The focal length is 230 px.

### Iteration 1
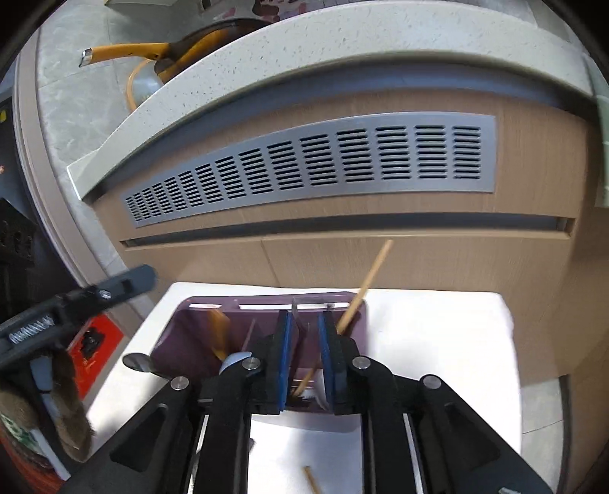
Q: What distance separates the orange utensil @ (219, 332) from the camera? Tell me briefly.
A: Close to 215 mm.
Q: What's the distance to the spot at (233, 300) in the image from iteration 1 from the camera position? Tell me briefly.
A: Looks like 209 mm.

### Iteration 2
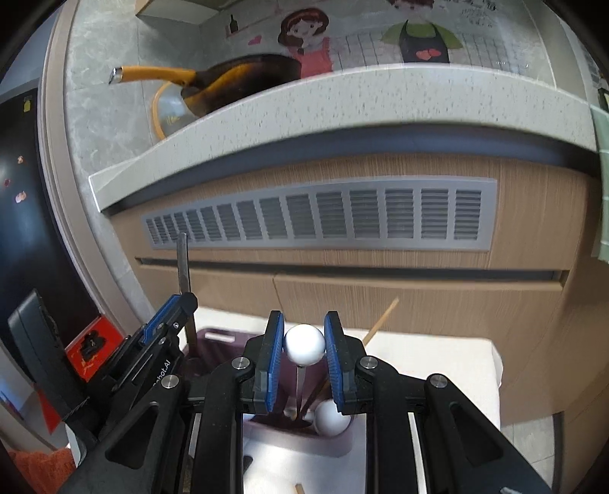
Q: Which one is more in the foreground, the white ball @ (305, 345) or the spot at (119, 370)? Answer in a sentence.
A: The nearer one is the white ball @ (305, 345).
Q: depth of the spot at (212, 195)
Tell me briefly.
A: Around 304 mm.
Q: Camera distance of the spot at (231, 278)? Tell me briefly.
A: 384 mm or so.
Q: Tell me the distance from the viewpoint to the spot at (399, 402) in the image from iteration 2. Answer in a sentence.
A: The spot at (399, 402) in the image from iteration 2 sits about 54 mm away.
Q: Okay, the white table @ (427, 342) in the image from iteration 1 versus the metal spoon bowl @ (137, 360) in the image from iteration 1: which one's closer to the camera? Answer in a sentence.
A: That would be the metal spoon bowl.
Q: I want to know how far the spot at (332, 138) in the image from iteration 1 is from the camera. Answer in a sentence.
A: I'd estimate 202 mm.
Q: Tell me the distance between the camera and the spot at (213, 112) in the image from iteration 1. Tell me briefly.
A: Roughly 216 mm.
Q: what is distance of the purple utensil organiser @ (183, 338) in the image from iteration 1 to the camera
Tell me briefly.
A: Looks like 209 mm.
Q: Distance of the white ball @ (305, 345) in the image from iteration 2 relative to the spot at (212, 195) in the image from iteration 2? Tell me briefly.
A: About 274 mm apart.
